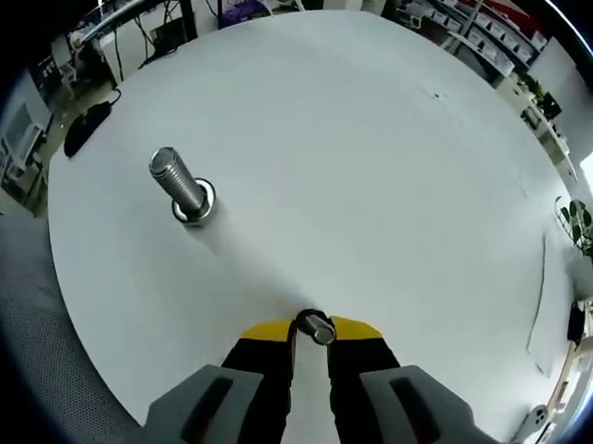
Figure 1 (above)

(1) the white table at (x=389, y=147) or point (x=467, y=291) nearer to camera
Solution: Point (x=467, y=291)
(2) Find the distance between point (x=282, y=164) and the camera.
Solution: About 173 mm
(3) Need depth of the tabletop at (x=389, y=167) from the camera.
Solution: About 181 mm
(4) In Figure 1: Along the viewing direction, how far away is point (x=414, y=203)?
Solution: About 169 mm
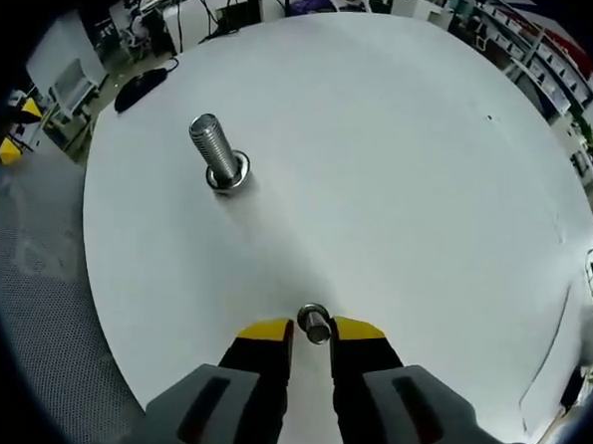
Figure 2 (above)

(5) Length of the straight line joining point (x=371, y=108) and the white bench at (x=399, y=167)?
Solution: About 80 mm
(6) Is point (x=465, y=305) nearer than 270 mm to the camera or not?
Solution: Yes
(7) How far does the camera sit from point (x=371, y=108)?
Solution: About 192 mm
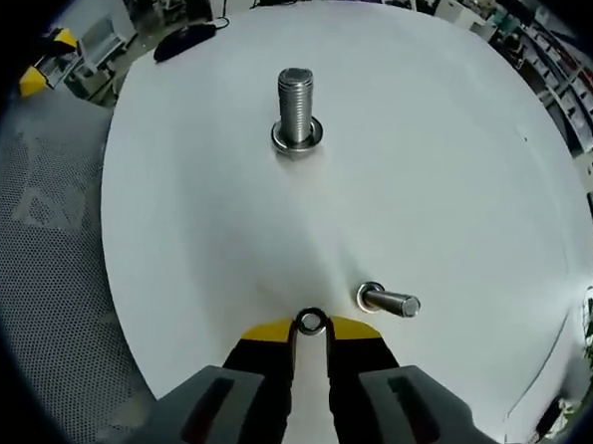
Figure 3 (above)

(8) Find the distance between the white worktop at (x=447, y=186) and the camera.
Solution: About 145 mm
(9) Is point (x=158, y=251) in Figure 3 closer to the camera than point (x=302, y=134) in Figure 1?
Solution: Yes
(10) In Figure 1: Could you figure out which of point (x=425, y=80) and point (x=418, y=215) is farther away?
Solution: Point (x=425, y=80)
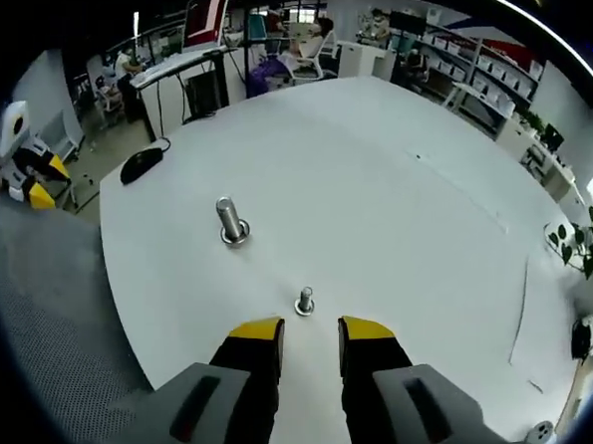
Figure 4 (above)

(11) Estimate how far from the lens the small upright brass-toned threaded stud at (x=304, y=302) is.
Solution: About 176 mm
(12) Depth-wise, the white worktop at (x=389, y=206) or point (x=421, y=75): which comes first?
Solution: The white worktop at (x=389, y=206)
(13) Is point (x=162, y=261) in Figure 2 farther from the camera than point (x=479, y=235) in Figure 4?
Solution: No
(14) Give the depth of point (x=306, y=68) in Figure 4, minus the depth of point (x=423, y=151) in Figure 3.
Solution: 1685 mm
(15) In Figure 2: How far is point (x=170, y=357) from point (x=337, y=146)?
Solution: About 225 mm
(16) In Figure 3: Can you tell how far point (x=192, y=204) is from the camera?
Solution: About 144 mm
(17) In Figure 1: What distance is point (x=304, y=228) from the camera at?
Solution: About 153 mm
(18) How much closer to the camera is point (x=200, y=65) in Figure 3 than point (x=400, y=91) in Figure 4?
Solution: 513 mm
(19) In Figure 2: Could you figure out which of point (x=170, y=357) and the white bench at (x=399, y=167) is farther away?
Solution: The white bench at (x=399, y=167)
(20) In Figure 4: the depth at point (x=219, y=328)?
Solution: About 192 mm
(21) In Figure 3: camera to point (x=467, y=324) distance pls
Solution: About 114 mm
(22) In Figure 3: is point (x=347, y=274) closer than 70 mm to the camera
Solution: No
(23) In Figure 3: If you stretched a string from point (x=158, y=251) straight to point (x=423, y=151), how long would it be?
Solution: About 233 mm
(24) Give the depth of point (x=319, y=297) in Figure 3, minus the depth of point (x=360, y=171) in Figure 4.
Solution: -215 mm
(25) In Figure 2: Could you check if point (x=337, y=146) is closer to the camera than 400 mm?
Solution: Yes
